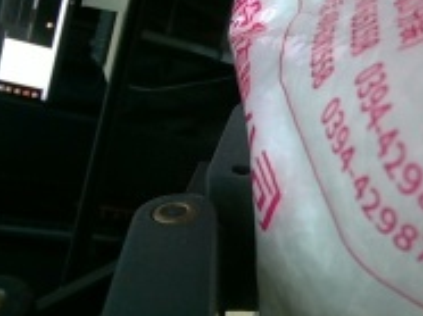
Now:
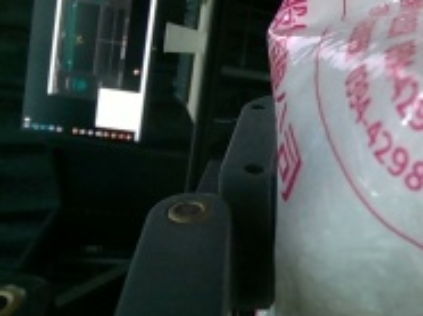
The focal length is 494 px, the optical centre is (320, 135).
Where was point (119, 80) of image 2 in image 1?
[28, 32]
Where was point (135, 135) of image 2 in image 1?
[42, 93]
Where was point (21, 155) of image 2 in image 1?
out of view
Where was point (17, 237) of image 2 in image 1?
out of view
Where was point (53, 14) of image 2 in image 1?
out of view
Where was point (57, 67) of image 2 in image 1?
out of view
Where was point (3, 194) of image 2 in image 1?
out of view
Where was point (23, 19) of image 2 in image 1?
out of view
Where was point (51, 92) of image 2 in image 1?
out of view
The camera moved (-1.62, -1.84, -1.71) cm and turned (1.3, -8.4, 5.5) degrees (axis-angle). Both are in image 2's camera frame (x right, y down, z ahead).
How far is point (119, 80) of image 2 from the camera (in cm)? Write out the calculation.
In image 1: (28, 32)
Lens distortion: small
With the camera's turn undone = (28, 32) rotated by (-1.3, 8.4, -5.5) degrees = (112, 74)
Shift in x = 112 - 119 = -7 px, too small to triangulate
Depth by eye ≈ 153.6 cm
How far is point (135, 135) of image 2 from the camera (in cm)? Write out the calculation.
In image 1: (42, 93)
Lens distortion: small
With the camera's turn undone = (42, 93) rotated by (-1.3, 8.4, -5.5) degrees = (129, 128)
Shift in y = 128 - 135 = -7 px, too small to triangulate
Depth by eye ≈ 158.0 cm
